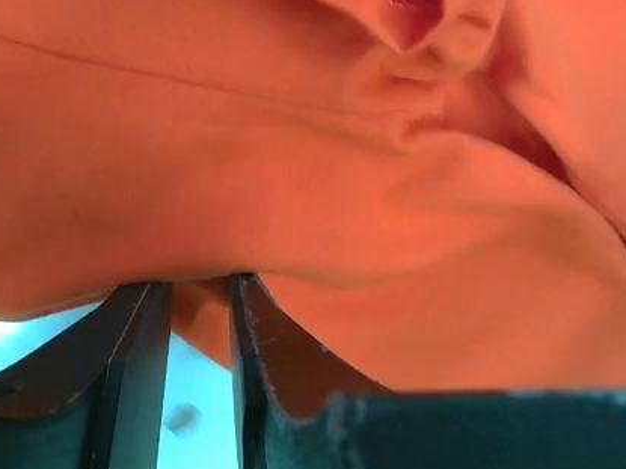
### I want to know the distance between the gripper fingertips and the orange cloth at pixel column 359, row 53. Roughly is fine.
7 cm

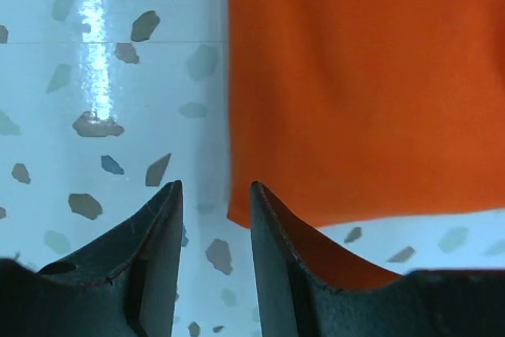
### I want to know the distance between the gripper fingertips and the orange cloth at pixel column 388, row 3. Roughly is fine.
10 cm

